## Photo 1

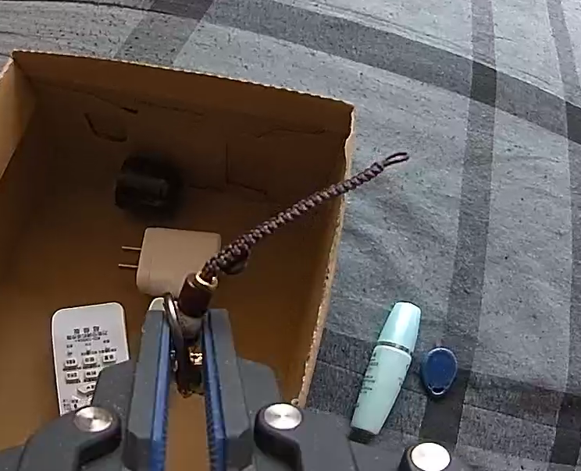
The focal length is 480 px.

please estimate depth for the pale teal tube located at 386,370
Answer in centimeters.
28.8 centimetres
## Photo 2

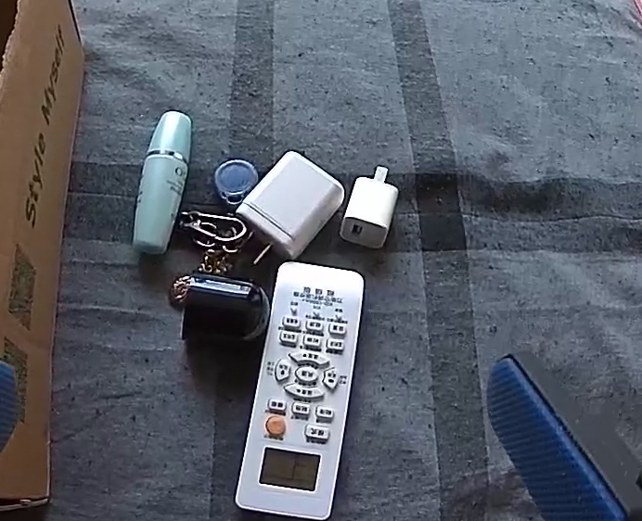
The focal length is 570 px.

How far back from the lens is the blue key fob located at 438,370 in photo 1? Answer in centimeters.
30.9 centimetres
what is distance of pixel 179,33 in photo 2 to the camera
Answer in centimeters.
37.1 centimetres
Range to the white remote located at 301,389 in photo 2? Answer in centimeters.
27.9 centimetres
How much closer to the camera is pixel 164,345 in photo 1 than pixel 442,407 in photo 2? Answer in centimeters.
19.1 centimetres
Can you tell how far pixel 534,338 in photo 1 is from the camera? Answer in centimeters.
32.5 centimetres
